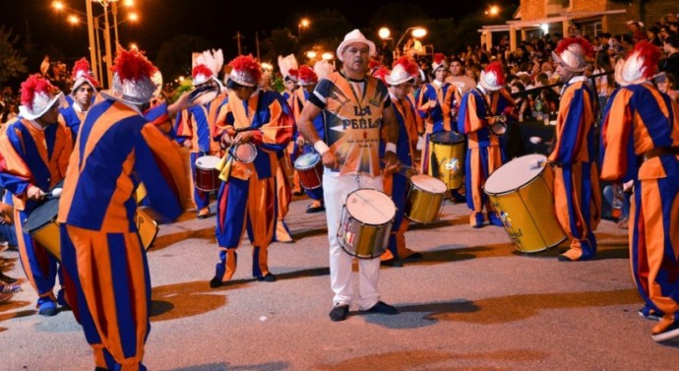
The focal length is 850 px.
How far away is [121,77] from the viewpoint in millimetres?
4746

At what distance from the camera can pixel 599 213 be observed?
27.2 feet

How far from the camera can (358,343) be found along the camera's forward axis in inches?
229

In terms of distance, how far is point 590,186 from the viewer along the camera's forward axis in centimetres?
816

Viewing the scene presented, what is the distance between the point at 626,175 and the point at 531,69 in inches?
573

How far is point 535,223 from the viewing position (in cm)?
803

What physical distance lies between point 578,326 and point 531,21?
2619 centimetres

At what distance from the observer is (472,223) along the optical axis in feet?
34.6

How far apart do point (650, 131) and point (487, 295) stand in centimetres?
201

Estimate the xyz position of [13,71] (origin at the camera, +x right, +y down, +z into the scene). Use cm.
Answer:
(-1482, -519, 3853)

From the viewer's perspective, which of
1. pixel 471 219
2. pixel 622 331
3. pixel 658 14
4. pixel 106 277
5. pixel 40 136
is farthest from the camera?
pixel 658 14

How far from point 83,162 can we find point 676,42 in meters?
8.77

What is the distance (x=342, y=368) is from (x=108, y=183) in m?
1.86

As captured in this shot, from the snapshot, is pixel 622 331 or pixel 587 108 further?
pixel 587 108

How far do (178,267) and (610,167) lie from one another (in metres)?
4.95

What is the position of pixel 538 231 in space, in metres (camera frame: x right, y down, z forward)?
(1.90, 0.44, 8.08)

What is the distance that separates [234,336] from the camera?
20.2ft

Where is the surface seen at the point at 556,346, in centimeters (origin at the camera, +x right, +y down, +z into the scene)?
(141, 105, 552)

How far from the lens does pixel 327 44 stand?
214 ft

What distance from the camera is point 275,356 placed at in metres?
5.62

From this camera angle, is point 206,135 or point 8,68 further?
point 8,68

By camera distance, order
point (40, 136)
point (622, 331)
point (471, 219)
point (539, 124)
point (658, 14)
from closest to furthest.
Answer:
point (622, 331), point (40, 136), point (471, 219), point (539, 124), point (658, 14)

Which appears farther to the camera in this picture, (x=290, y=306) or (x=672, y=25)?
(x=672, y=25)
